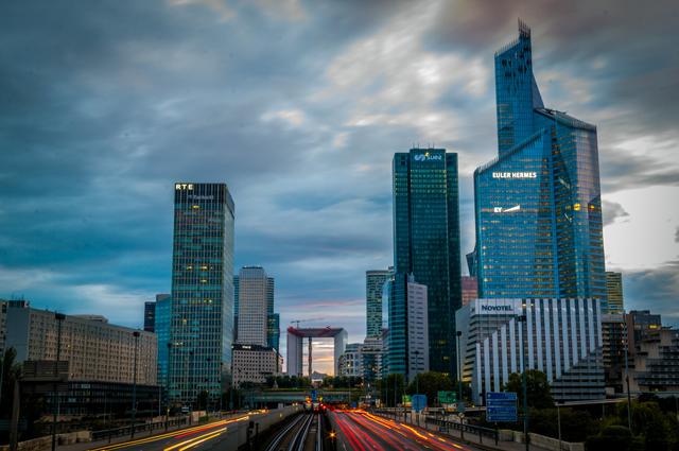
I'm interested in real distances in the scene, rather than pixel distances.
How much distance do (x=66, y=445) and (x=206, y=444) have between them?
46.7 feet

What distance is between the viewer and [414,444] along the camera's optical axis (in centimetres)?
7350

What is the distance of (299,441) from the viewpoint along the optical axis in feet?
257

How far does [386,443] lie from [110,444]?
96.4 ft

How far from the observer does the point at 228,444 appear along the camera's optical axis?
45.7 meters

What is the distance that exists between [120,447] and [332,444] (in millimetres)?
22195

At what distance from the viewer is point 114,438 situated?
78.6 metres

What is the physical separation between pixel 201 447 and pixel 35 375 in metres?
17.8

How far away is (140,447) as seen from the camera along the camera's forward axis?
217ft

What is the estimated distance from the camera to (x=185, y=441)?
7262 centimetres

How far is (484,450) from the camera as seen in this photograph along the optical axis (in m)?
65.6

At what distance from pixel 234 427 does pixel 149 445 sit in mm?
25406

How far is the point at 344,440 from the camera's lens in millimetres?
78125

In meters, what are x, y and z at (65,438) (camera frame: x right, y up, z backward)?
(-27.98, -21.76, -68.94)

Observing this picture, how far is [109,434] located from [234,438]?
3339cm

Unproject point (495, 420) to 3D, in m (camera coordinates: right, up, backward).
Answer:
(16.95, -21.15, -73.19)

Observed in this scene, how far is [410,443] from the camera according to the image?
75.0 meters

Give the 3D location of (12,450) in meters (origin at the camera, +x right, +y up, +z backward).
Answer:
(-23.63, -16.24, -48.78)
